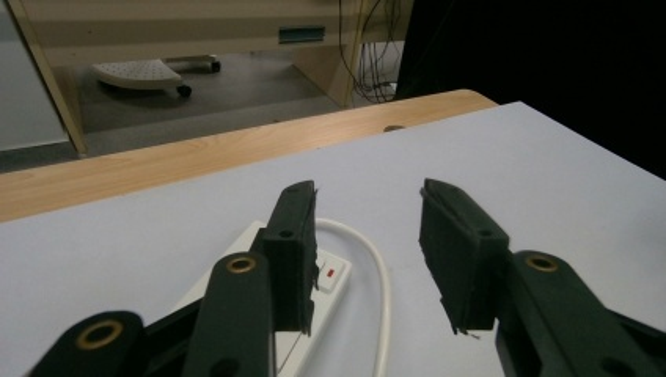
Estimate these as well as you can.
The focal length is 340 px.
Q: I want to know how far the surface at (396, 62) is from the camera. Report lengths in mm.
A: 1864 mm
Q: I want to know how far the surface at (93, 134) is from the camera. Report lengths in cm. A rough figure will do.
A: 140 cm
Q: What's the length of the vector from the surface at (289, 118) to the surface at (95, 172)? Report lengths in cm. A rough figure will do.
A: 136 cm
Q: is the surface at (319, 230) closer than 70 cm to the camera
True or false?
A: True
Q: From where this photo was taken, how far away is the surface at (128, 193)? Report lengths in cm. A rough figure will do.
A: 30 cm
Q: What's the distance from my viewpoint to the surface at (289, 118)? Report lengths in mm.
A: 1675 mm
